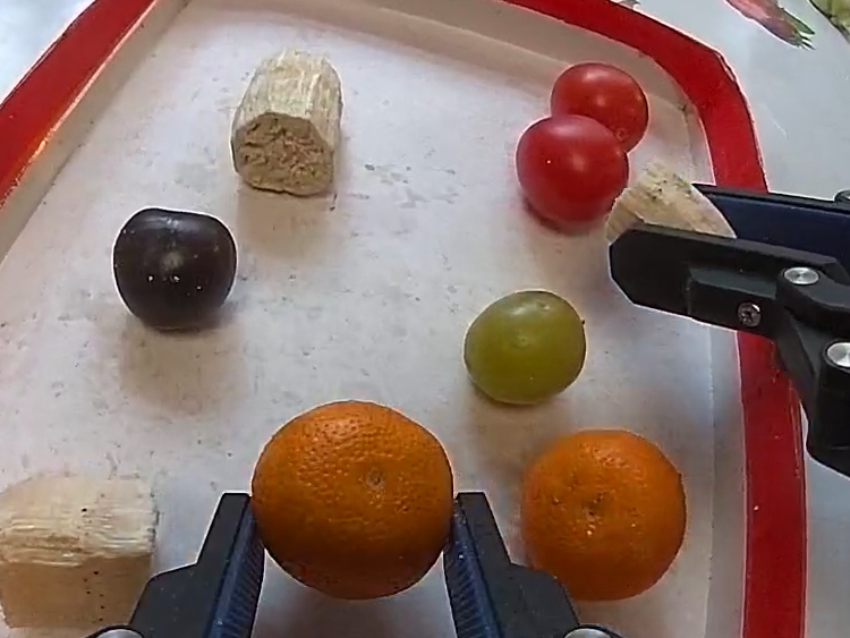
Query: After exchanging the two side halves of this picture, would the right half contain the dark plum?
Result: yes
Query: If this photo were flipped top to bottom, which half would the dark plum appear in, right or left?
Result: left
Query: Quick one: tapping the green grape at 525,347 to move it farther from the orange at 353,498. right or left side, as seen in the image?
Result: left
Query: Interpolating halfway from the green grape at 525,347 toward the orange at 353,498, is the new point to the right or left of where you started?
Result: left
